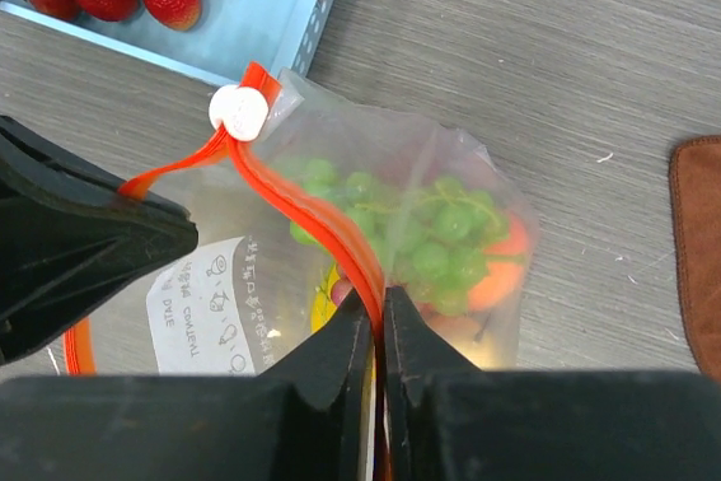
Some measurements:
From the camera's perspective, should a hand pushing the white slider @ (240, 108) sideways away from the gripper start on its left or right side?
right
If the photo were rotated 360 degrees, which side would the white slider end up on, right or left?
left
